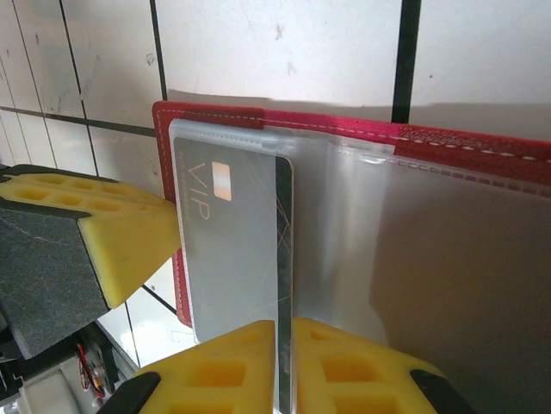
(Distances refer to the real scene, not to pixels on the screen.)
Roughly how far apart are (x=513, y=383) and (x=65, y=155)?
293mm

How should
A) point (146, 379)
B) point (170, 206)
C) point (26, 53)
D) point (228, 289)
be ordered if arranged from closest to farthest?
point (146, 379), point (228, 289), point (170, 206), point (26, 53)

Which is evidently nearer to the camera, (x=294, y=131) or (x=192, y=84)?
(x=294, y=131)

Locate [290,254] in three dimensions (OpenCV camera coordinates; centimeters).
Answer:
(0.4, 1.1, 8.9)

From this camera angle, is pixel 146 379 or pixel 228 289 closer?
pixel 146 379

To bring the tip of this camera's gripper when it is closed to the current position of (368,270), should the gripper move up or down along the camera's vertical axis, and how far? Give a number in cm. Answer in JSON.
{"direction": "up", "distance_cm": 2.0}

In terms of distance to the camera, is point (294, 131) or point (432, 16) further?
point (294, 131)

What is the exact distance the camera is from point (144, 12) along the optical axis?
13.1 cm

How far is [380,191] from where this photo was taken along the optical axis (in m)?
0.07

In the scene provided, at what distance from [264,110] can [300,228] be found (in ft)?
0.12

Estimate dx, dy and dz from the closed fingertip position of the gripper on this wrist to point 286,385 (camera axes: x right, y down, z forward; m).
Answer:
(0.001, 0.021, 0.015)

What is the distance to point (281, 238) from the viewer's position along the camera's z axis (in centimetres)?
8.9

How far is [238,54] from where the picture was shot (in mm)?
101

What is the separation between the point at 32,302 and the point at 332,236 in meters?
0.10

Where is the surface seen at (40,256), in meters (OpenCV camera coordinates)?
(-0.075, 0.015, 0.107)

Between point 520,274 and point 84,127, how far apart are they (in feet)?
0.76

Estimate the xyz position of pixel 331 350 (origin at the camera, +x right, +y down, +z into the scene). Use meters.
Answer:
(0.012, 0.029, 0.071)

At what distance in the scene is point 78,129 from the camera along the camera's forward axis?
222 mm

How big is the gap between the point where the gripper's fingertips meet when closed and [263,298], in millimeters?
14

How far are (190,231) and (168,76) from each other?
2.41 inches

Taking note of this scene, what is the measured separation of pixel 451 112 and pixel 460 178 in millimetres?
13

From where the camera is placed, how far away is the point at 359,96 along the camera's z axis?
7.8 cm

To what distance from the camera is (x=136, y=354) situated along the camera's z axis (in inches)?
10.83

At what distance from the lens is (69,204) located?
0.12 meters

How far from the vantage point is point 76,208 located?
0.377 ft

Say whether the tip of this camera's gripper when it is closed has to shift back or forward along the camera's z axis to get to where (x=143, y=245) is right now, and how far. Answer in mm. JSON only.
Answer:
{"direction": "forward", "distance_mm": 31}

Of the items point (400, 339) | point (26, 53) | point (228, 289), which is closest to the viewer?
point (400, 339)
